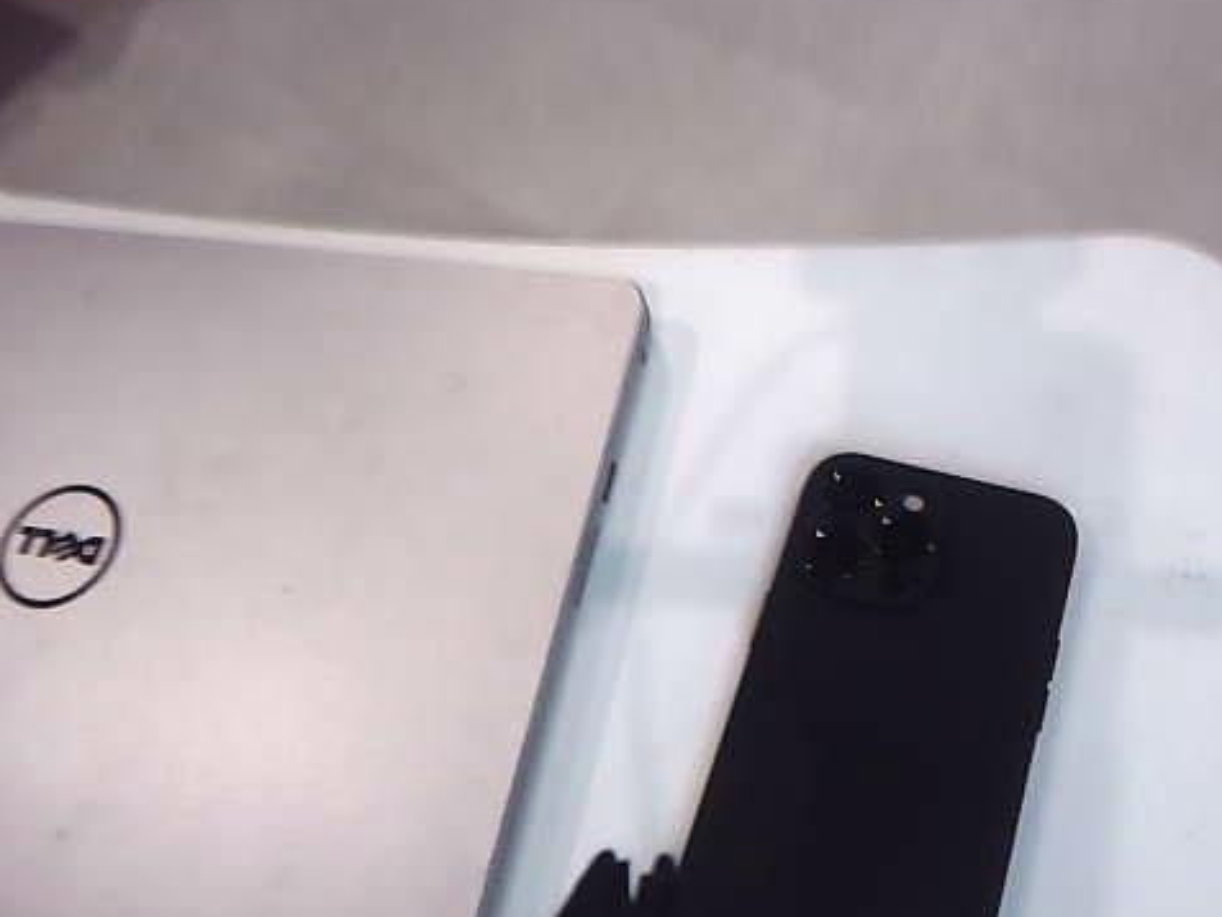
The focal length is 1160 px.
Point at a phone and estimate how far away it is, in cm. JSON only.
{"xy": [845, 859], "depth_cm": 29.5}
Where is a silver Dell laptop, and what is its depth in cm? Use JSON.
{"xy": [258, 504], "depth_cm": 35.4}
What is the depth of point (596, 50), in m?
1.380
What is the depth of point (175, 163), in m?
1.393
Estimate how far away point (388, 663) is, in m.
0.327
